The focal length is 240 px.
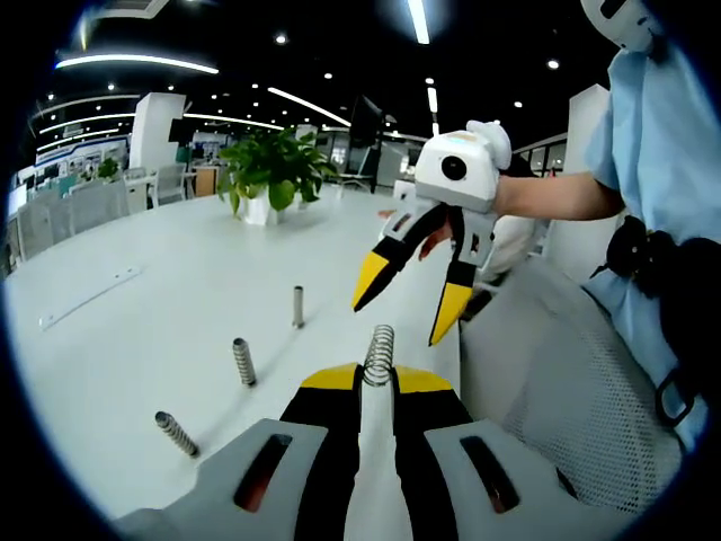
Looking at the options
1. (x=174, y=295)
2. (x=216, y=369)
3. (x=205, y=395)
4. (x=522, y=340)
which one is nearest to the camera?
(x=205, y=395)

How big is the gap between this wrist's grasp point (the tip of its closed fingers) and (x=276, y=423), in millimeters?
65

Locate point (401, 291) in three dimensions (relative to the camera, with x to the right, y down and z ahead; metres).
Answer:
(0.058, 0.052, 0.440)

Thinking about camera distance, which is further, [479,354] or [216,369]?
[479,354]

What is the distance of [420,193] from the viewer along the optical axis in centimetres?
22.2

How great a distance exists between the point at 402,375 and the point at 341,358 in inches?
6.96

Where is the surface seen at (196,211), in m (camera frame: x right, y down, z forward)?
(-0.671, -0.200, 0.726)

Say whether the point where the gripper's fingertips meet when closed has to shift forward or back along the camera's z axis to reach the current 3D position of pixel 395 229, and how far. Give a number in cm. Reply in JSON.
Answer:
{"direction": "forward", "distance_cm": 10.0}

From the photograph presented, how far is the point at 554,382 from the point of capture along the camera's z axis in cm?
16.3

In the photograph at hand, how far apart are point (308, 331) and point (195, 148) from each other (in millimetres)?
6515

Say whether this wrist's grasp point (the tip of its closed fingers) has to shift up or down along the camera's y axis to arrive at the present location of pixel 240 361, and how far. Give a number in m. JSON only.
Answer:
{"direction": "down", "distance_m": 0.032}

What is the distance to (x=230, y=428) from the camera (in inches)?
5.64

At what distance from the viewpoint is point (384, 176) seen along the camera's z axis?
5.862 meters

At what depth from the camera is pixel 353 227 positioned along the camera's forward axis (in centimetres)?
79.8

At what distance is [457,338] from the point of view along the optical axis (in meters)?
0.326

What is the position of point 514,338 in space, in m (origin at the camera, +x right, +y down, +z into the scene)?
(0.171, 0.090, 0.237)

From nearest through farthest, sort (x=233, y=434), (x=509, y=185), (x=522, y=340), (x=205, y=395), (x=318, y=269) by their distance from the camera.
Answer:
(x=233, y=434)
(x=205, y=395)
(x=522, y=340)
(x=509, y=185)
(x=318, y=269)

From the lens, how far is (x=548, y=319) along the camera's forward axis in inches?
8.14

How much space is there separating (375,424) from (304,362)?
0.106 metres

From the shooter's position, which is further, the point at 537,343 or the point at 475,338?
the point at 475,338

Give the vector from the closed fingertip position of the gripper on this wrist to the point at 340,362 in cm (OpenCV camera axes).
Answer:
(-3.8, 5.5, 13.9)

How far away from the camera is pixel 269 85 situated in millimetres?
3814

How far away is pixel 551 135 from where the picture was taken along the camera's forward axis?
308.9cm

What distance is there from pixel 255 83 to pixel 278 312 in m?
5.697

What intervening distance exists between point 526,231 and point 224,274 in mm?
1118

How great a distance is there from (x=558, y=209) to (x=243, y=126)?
7.089 m

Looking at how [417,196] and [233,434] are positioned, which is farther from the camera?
[417,196]
